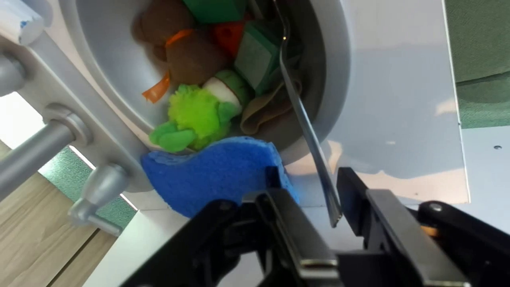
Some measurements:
Looking at the image, the sink basin @ x=124, y=68 is positioned relative to the blue sponge in this vertical direction: up.
For the blue sponge to get to the sink basin @ x=124, y=68, it must be dragged across the image to the left.
direction to move the yellow-green plush toy to reach the sink basin @ x=124, y=68, left or right: left
The way the yellow-green plush toy must go, vertically in the frame, to land at the blue sponge is down.
